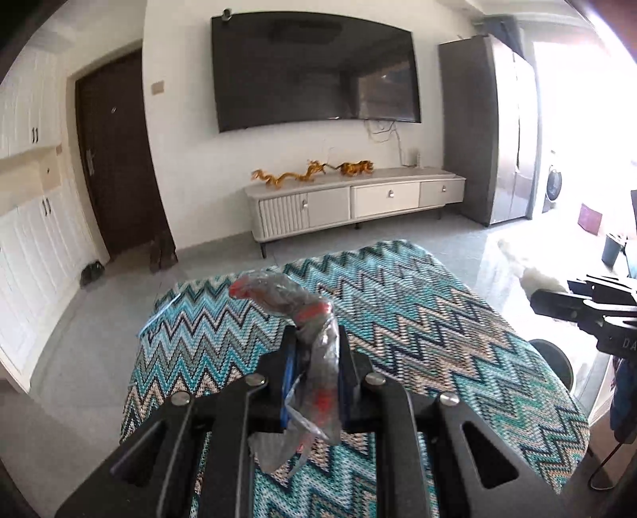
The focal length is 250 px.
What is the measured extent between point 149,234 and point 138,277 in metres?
0.681

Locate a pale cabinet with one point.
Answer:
(353, 200)

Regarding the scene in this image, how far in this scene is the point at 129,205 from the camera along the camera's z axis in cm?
175.3

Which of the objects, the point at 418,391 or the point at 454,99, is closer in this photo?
the point at 418,391

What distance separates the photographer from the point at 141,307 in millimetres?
1198

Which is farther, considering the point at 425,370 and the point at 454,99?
the point at 454,99

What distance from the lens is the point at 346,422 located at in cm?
6.6

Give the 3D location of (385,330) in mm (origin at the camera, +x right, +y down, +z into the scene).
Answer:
(104, 92, 343)

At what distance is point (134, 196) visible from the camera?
1.729m

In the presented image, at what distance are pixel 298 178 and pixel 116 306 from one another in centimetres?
150.7

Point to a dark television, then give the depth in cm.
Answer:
[314,71], 124.5 cm

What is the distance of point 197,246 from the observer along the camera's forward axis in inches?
64.21

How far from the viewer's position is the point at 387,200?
1649 mm

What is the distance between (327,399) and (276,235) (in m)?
1.445

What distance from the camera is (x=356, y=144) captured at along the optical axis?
1.653m

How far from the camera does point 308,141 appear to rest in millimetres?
1519

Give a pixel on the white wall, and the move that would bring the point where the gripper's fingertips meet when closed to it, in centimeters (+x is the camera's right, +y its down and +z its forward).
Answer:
(179,119), offset (-86.7, -98.5, 104.0)

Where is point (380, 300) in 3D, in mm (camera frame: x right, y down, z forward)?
(111, 53, 402)

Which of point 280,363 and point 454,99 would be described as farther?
point 454,99

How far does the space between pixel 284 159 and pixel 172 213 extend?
86.1 centimetres
